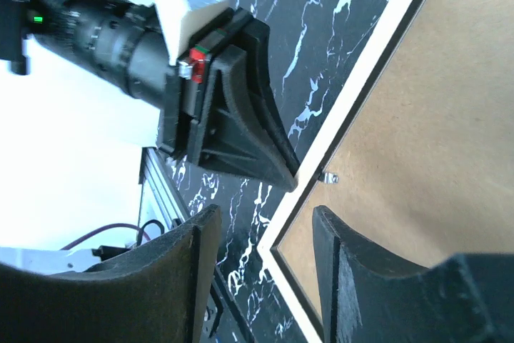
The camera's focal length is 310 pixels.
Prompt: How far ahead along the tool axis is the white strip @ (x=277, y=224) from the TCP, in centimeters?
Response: 6.2

